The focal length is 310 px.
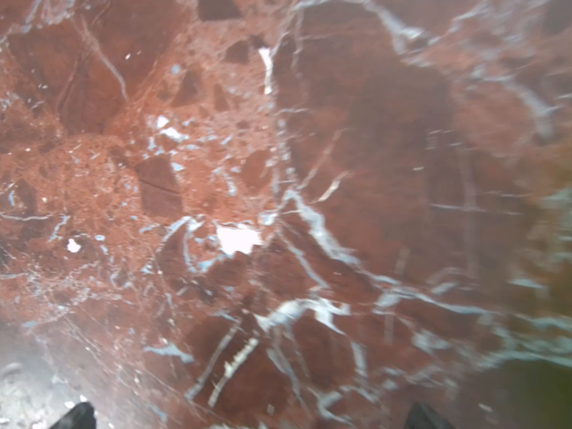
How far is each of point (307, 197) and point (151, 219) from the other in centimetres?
7.8

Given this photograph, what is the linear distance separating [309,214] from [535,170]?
12.3cm

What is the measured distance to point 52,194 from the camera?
0.143m

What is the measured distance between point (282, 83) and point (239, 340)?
5.07 inches

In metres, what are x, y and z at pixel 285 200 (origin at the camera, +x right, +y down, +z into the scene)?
(-0.001, -0.006, 0.160)

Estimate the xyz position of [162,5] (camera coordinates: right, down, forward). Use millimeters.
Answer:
(-73, -112, 182)

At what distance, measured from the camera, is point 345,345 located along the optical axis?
5.69 inches

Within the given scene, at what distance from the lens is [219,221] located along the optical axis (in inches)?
5.97

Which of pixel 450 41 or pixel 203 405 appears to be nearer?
pixel 203 405

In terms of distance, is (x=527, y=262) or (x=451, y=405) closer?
(x=451, y=405)

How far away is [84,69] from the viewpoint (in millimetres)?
164

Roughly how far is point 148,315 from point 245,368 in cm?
5.0

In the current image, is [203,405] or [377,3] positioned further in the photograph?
[377,3]

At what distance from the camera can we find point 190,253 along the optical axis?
145 mm

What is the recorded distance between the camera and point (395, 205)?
168mm

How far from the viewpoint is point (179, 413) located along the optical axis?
0.125m

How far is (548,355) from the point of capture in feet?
0.519

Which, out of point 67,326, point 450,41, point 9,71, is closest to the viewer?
point 67,326

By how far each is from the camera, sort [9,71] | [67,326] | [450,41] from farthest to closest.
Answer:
[450,41] > [9,71] > [67,326]

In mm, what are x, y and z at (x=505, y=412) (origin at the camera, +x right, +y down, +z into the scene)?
(97, 83, 148)

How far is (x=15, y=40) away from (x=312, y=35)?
16.5cm

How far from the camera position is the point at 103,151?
15.3 centimetres

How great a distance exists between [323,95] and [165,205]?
102 millimetres
